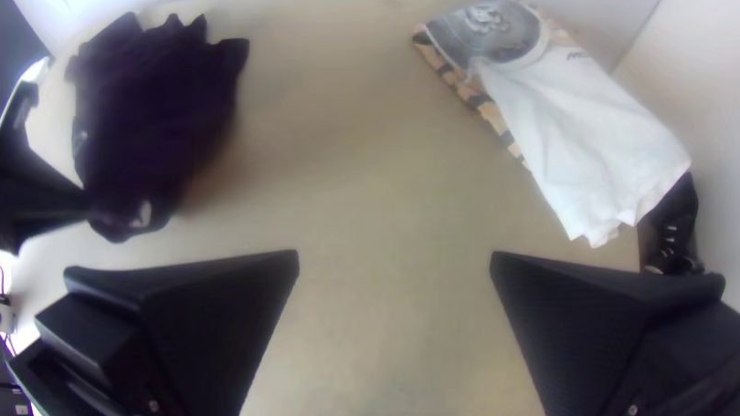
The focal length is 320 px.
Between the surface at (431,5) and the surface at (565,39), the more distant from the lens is the surface at (431,5).
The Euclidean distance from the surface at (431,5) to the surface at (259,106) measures 27.2 centimeters.
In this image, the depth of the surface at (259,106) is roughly 31.9 centimeters.
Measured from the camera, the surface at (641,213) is 20.7 centimeters away.
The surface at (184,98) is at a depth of 29.0 centimeters.
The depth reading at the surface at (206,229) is 27.8 centimeters.
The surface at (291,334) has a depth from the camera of 24.7 centimeters.
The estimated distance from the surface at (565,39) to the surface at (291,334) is 41.3 centimeters.
